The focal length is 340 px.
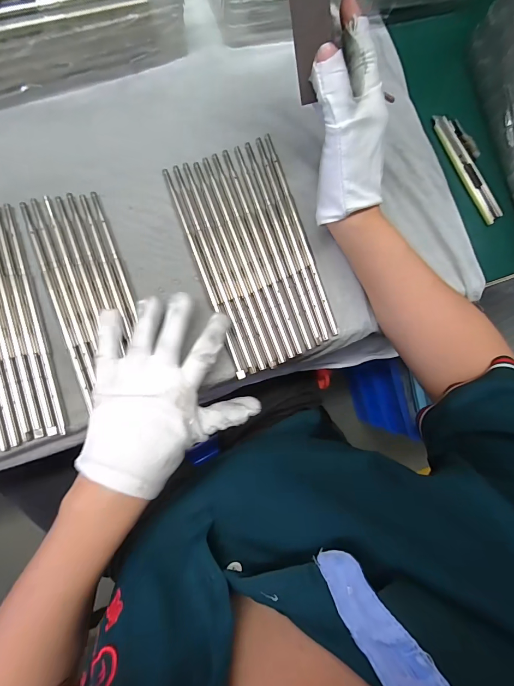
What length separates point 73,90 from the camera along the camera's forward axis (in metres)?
0.330

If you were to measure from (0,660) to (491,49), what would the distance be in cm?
66.0

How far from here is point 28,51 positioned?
28.2cm

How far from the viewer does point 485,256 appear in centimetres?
40.3

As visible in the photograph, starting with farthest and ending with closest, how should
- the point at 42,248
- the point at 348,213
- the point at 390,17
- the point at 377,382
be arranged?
the point at 377,382, the point at 390,17, the point at 42,248, the point at 348,213

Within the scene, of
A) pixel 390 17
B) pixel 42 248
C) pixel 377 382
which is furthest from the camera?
pixel 377 382

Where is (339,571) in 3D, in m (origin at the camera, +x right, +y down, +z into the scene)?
(0.039, 0.108, 0.159)

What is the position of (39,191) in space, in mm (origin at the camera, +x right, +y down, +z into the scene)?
(-203, -140, 314)

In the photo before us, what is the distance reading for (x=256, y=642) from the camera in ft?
0.578

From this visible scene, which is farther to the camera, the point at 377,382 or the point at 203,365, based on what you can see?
the point at 377,382

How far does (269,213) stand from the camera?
1.100 ft

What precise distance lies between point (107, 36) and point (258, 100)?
0.469 feet

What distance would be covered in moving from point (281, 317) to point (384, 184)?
0.180 meters

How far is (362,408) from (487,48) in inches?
32.88

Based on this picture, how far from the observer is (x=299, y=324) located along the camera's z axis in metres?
0.328

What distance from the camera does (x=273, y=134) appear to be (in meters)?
0.342

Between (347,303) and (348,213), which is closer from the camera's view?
(348,213)

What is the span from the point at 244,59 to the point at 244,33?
0.90 inches

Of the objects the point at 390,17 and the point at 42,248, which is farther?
the point at 390,17

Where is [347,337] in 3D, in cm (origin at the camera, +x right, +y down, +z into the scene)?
(9.1, -0.5, 34.2)

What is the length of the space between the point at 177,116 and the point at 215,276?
0.545ft

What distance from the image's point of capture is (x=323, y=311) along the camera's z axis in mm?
330

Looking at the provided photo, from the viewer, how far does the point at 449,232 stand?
13.75 inches
